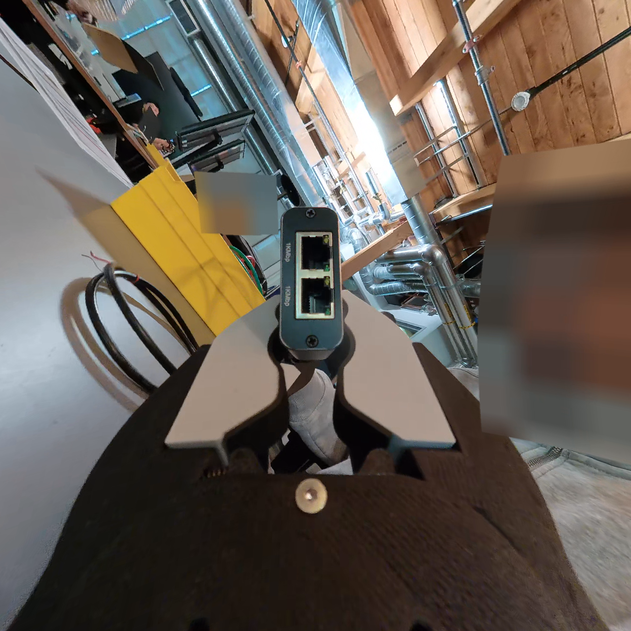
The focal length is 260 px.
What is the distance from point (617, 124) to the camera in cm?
180.2

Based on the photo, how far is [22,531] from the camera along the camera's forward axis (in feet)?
0.260

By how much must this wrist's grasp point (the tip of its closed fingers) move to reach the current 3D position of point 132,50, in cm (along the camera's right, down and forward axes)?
(-126.6, -182.6, 168.6)

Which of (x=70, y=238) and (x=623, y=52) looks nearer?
(x=70, y=238)

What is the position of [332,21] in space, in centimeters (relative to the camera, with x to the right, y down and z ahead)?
(14.4, -249.2, 224.7)

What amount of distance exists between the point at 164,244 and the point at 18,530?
0.383 metres

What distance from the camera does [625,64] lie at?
1.629m

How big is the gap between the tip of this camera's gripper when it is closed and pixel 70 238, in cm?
21.6

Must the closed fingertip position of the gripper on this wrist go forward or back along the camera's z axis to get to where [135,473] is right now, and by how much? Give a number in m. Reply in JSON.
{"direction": "back", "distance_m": 0.087}

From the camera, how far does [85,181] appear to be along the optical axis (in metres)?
0.340

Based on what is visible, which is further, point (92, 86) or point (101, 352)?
point (92, 86)

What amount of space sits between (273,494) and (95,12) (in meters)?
0.456

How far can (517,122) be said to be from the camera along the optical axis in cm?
227.2

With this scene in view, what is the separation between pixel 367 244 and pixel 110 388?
4596mm

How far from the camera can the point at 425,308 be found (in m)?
3.802

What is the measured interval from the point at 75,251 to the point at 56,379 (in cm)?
13.6

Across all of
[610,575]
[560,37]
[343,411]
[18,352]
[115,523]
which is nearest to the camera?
[115,523]

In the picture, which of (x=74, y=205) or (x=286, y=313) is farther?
(x=74, y=205)

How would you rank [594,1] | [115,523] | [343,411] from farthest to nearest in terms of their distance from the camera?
[594,1] > [343,411] > [115,523]

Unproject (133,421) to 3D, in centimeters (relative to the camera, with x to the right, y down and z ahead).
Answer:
(-4.6, 2.7, 6.8)

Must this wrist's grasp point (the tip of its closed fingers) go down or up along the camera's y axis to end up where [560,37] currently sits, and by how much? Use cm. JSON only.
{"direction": "up", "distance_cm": 186.1}

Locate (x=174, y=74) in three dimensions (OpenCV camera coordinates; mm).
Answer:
(-2644, -4499, 4948)

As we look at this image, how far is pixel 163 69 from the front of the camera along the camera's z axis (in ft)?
16.115

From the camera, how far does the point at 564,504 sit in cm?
22.8

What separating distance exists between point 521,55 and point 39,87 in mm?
2996

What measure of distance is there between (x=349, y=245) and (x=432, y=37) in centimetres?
267.0

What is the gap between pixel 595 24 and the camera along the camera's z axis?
5.370 ft
